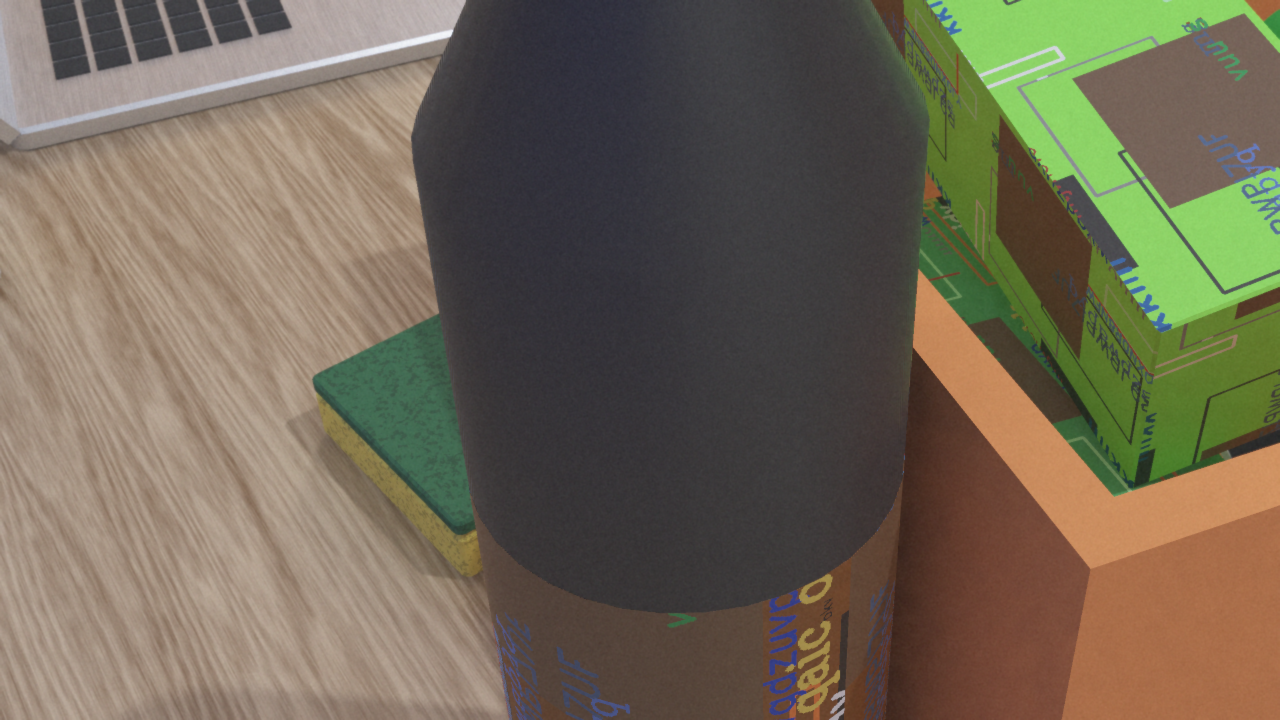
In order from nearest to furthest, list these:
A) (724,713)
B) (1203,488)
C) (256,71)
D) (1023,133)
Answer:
(1203,488), (724,713), (1023,133), (256,71)

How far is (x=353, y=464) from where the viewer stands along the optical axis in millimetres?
549

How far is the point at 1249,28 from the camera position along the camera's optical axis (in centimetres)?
40.4

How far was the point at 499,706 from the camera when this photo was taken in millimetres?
467

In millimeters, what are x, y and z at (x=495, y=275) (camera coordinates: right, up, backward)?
(-23, 13, -252)

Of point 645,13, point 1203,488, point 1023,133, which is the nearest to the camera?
point 645,13

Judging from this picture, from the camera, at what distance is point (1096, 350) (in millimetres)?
401

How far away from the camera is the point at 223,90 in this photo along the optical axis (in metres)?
0.729

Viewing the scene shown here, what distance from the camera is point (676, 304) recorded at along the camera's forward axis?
243 millimetres

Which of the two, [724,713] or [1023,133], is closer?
[724,713]

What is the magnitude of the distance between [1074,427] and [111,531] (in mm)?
312

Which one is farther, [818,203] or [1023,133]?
[1023,133]

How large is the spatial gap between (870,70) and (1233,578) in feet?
0.390

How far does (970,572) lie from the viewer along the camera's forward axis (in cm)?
32.1

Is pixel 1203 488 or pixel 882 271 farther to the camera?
pixel 1203 488

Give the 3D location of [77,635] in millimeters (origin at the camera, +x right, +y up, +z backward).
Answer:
(-175, -86, -496)

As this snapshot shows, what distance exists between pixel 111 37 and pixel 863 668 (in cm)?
57.5

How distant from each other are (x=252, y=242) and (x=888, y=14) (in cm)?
30.2

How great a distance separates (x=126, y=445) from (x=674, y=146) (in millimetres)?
382

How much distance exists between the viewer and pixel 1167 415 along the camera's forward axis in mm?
390

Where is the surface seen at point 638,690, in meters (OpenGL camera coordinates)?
(0.000, -0.063, -0.305)

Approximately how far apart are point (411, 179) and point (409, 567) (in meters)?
0.224

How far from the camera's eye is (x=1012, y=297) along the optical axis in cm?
45.1
